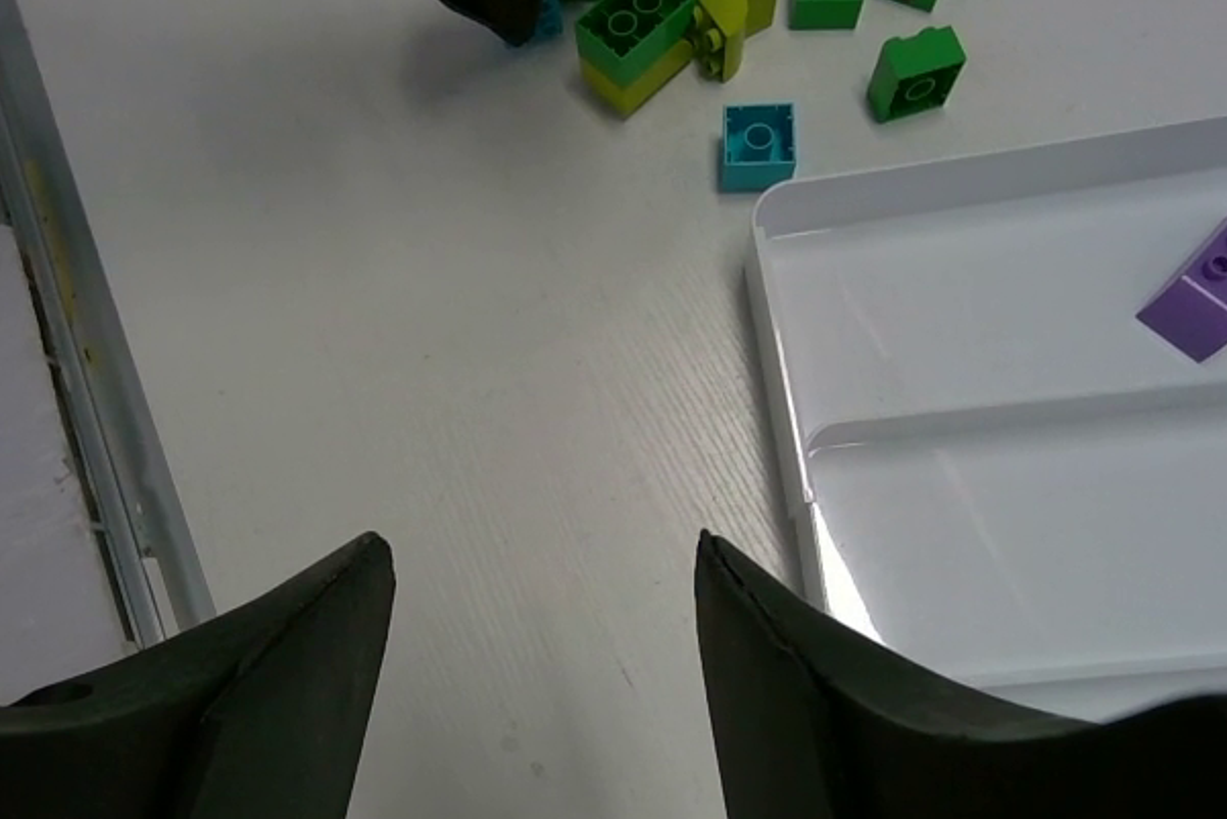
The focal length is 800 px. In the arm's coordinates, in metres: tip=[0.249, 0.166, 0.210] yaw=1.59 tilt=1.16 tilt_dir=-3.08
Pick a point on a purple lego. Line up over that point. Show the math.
Purple lego: at (1191, 309)
Going straight down, the gripper lands at: (603, 630)
Offset right in the image ~ 0.244 m
Offset up in the image ~ 0.127 m
Image right, in the arm's axes = (cos(yaw), sin(yaw)) = (cos(1.59), sin(1.59)) = (-0.019, 1.000)
Image up, in the arm's axes = (-sin(yaw), cos(yaw)) = (-1.000, -0.019)
Move = offset right * image right + offset up * image up = 0.244 * (-0.019, 1.000) + 0.127 * (-1.000, -0.019) = (-0.132, 0.242) m
Goal = tip + move = (0.249, 0.166) + (-0.132, 0.242) = (0.117, 0.408) m
Length of the move = sqrt((-0.132)**2 + 0.242**2) = 0.276 m
Lined up to begin with (within 0.02 m)? 0.276 >= 0.02, so no
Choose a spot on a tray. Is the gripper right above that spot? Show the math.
Tray: at (1005, 458)
Going straight down, the gripper lands at: (603, 630)
Offset right in the image ~ 0.169 m
Offset up in the image ~ 0.070 m
Image right, in the arm's axes = (cos(yaw), sin(yaw)) = (cos(1.59), sin(1.59)) = (-0.019, 1.000)
Image up, in the arm's axes = (-sin(yaw), cos(yaw)) = (-1.000, -0.019)
Move = offset right * image right + offset up * image up = 0.169 * (-0.019, 1.000) + 0.070 * (-1.000, -0.019) = (-0.073, 0.168) m
Goal = tip + move = (0.249, 0.166) + (-0.073, 0.168) = (0.176, 0.334) m
Length of the move = sqrt((-0.073)**2 + 0.168**2) = 0.183 m
Lined up (within 0.02 m)? 0.183 >= 0.02, so no
